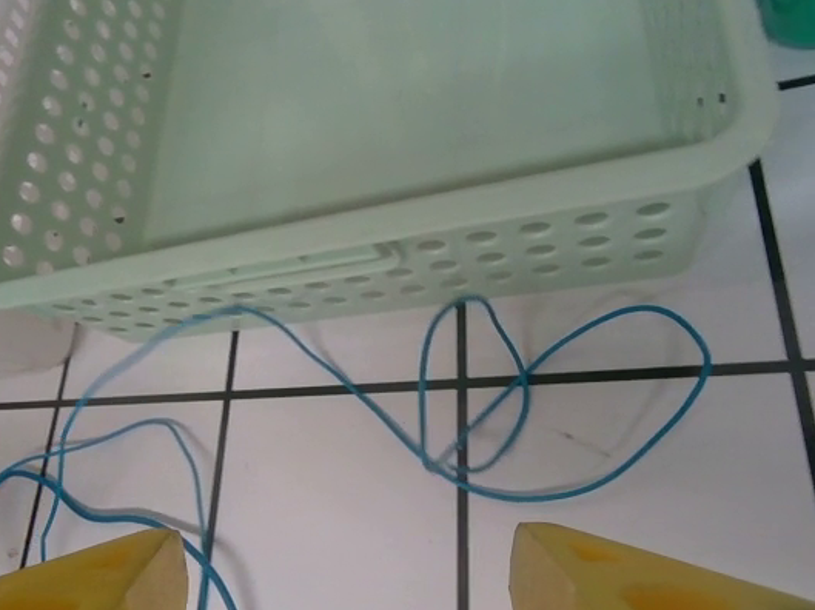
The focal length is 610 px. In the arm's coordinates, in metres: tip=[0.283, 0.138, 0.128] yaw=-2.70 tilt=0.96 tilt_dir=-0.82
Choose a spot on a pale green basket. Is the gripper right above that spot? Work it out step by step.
Pale green basket: at (298, 137)
Where the gripper would land: (498, 583)
Gap right in the picture ≈ -0.068 m
Gap up in the picture ≈ 0.198 m
Picture right, in the arm's axes = (cos(yaw), sin(yaw)) = (cos(-2.70), sin(-2.70)) = (-0.904, -0.427)
Picture up, in the arm's axes = (-sin(yaw), cos(yaw)) = (0.427, -0.904)
Move = gap right * picture right + gap up * picture up = -0.068 * (-0.904, -0.427) + 0.198 * (0.427, -0.904) = (0.146, -0.150) m
Goal = tip + move = (0.283, 0.138) + (0.146, -0.150) = (0.429, -0.012) m
Length of the move = sqrt(0.146^2 + (-0.150)^2) = 0.209 m
Lined up (within 0.02 m)? 0.209 >= 0.02, so no
